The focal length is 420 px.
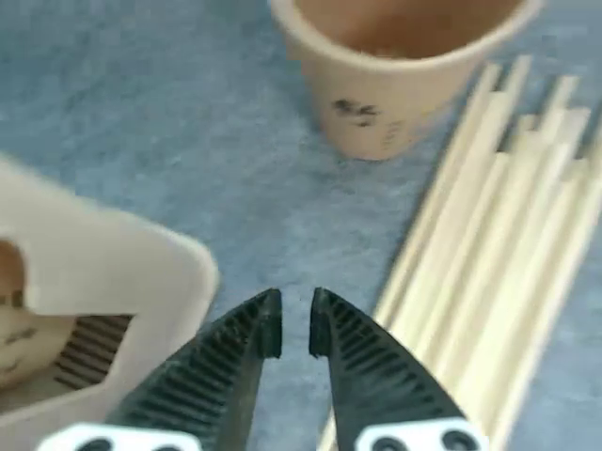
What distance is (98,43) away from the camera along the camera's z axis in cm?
23.6

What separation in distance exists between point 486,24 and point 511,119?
0.228 ft

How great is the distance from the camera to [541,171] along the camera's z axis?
0.639ft

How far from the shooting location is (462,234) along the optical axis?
0.19 metres

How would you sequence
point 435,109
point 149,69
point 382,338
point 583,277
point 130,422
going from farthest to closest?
point 149,69 > point 583,277 > point 435,109 > point 382,338 > point 130,422

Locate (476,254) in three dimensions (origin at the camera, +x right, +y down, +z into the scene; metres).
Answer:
(0.073, 0.013, 0.189)

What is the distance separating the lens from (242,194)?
20.8cm

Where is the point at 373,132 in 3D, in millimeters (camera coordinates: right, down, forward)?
(23, -36, 162)

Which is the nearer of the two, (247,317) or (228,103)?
(247,317)

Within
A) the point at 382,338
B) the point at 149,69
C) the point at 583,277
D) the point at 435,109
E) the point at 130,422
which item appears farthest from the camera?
the point at 149,69

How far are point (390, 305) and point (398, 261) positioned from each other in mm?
20

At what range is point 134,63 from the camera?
9.08 inches

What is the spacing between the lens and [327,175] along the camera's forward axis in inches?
8.14

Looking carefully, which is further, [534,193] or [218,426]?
[534,193]

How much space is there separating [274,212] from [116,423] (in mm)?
134

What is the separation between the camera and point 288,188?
0.680 feet

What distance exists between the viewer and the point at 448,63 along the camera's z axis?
0.370 feet

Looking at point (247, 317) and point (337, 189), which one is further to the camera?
point (337, 189)

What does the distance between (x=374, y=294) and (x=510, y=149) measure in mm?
93

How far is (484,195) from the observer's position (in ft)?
0.64

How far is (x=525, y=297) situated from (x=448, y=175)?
0.06 metres

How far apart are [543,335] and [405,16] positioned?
148 mm

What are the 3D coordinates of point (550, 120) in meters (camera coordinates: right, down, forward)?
(0.112, -0.050, 0.201)
